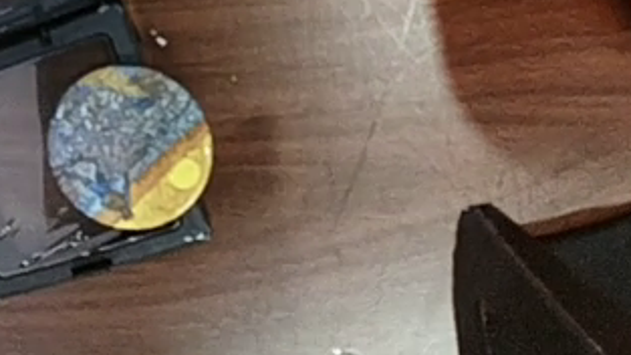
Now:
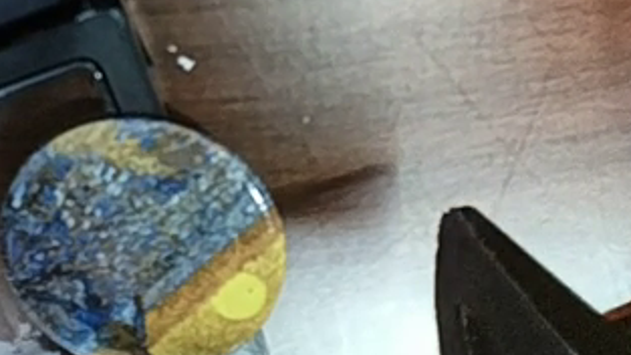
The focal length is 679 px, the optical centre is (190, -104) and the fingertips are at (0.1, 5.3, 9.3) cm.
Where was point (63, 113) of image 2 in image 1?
[88, 63]
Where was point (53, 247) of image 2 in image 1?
[78, 142]
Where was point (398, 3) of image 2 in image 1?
[296, 7]
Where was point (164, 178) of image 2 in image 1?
[142, 99]
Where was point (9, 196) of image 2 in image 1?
[54, 111]
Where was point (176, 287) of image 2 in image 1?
[148, 166]
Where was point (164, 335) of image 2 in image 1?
[141, 199]
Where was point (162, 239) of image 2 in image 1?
[140, 136]
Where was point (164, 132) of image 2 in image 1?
[143, 72]
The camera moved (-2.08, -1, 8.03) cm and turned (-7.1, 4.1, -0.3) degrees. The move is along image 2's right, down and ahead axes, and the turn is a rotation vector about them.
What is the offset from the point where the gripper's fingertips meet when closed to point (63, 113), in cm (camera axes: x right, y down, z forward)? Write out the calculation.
Match in image 1: (88, 63)
Lens distortion: small
With the camera's turn undone = (88, 63) rotated by (7.1, -4.1, 0.3) degrees = (40, -23)
Disparity in y = -23 - 113 = -136 px
Pixels from centre = -23 - (-104) = 81 px
Depth = (focal length * move down - pixels from centre * move ahead) / disparity = (679 * (-1) - 81 * 8.03) / (-136) = (-679 - 650.43) / (-136) = -1329.43 / (-136) = 9.8 cm
Right of the camera: about -1.9 cm
Down from the camera: about 3.3 cm
From the fingertips = (right, down, depth) - fingertips = (-1.9, 3.3, 9.8) - (0.1, 5.3, 9.3) = (-2.0, -2.0, 0.5) cm
Is that point where the fingertips would close? maybe
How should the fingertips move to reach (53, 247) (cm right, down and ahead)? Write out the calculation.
Match in image 1: (78, 142)
Lens distortion: noticeable, but triangulation still works here
With the camera's turn undone = (78, 142) rotated by (7.1, -4.1, 0.3) degrees = (31, 52)
Disparity in y = 52 - 247 = -195 px
Pixels from centre = 52 - (-104) = 156 px
Depth = (focal length * move down - pixels from centre * move ahead) / disparity = (679 * (-1) - 156 * 8.03) / (-195) = (-679 - 1252.68) / (-195) = -1931.68 / (-195) = 9.9 cm
Right of the camera: about -2.2 cm
Down from the camera: about 5.7 cm
From the fingertips = (right, down, depth) - fingertips = (-2.2, 5.7, 9.9) - (0.1, 5.3, 9.3) = (-2.3, 0.4, 0.6) cm
Is that point where the fingertips would close? maybe
